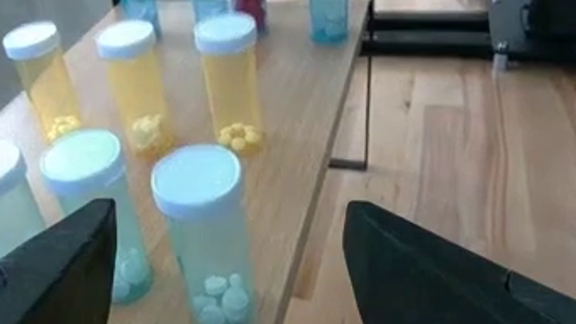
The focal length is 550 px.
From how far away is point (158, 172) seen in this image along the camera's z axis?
0.156 metres

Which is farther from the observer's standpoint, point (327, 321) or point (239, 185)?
point (327, 321)

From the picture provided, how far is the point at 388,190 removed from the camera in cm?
44.6

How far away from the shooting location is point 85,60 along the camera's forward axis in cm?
34.7

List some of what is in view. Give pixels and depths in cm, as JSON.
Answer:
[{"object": "medicine bottles", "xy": [197, 238], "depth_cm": 15.6}, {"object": "shelf", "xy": [307, 163], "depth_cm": 24.8}]

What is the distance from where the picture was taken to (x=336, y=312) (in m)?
0.359

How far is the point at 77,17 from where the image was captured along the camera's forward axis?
2.813 metres

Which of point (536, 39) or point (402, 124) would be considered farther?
point (536, 39)

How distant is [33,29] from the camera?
24.6cm

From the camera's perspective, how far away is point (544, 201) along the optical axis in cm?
42.8

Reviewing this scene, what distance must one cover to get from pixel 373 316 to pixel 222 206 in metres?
0.062

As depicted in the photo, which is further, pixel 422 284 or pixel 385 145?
pixel 385 145

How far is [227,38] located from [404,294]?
0.158m

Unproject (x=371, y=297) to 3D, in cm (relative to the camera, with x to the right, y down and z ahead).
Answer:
(1.4, 2.3, 10.0)

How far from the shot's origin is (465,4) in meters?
0.669

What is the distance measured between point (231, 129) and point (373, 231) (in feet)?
0.537

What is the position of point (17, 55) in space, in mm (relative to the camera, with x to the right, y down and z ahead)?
(-126, -50, 238)

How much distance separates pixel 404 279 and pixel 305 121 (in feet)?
0.622
